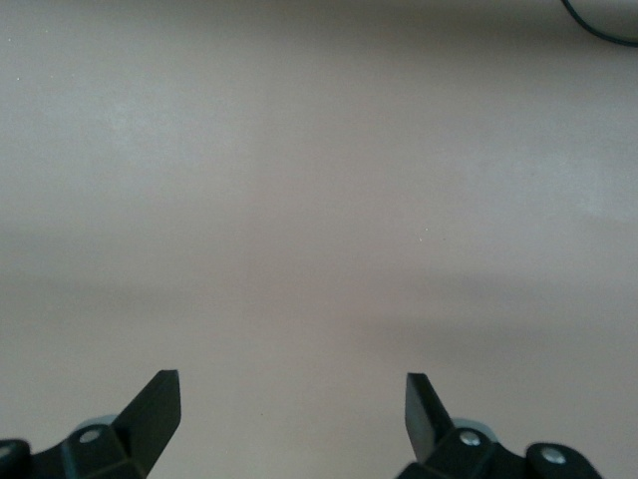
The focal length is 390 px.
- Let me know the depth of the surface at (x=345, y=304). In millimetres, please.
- approximately 553 millimetres
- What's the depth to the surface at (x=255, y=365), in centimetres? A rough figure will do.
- approximately 56 centimetres
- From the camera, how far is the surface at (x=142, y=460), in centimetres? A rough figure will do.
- approximately 12 centimetres
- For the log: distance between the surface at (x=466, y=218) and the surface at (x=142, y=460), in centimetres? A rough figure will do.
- approximately 50 centimetres
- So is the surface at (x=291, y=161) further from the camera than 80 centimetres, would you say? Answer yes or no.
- no
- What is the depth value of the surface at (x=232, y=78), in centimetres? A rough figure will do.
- approximately 51 centimetres
